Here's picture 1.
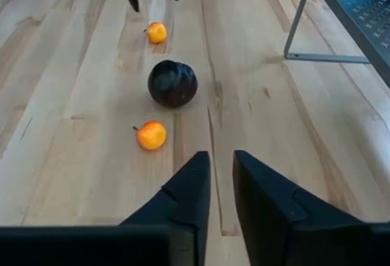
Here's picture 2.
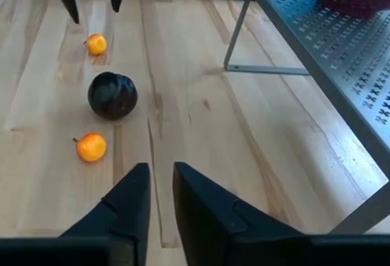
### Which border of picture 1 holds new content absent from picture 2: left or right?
Left.

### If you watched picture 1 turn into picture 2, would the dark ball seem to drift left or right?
Left.

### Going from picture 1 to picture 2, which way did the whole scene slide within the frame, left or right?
Left.

